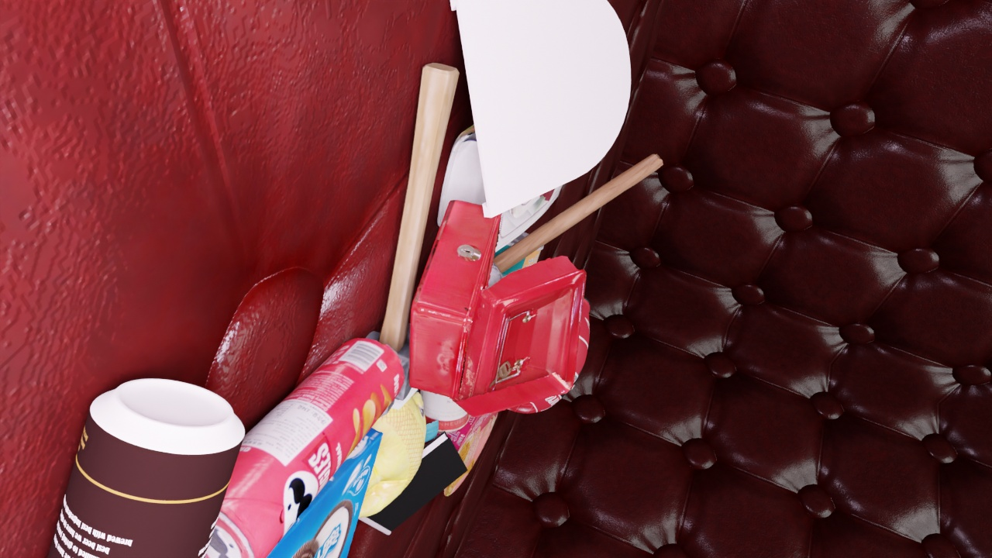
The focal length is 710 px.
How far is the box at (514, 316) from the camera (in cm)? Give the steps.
Edges: (476, 204), (476, 416)
Real size ≈ 20.1 cm
Size in pixels = 416 - 204 = 212 px
Distance from the camera = focal length × real size / size in pixels = 710 × 20.1 / 212 = 67.3 cm
